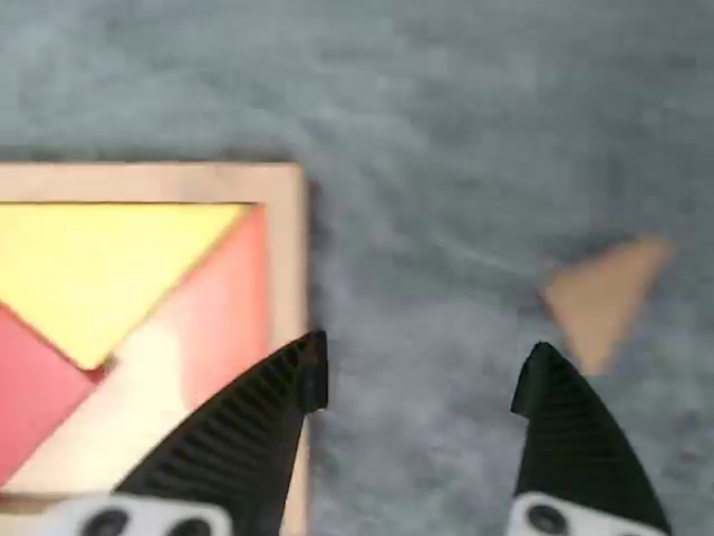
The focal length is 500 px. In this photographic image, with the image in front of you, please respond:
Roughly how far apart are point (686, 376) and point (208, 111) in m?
0.16

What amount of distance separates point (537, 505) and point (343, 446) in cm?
10.1

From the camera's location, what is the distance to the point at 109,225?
0.445ft

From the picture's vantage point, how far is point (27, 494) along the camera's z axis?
169 mm

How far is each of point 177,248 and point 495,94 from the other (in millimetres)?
95

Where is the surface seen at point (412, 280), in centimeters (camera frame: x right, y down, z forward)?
(1.3, 0.4, 15.0)

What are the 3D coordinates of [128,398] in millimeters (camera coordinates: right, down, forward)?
(-75, 41, 159)

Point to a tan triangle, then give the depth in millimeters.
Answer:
[602, 295], 143 millimeters

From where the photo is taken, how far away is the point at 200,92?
13.5 cm

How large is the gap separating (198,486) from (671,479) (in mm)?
161

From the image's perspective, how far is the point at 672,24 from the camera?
0.13m

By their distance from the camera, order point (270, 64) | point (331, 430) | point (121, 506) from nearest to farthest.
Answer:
point (121, 506) < point (270, 64) < point (331, 430)

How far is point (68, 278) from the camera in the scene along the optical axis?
0.456 ft

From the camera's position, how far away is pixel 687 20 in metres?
0.13

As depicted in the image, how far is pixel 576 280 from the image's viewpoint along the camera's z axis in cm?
14.3

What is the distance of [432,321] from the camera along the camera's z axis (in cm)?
15.4

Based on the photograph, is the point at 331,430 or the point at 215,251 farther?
the point at 331,430

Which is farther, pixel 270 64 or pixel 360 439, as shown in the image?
pixel 360 439
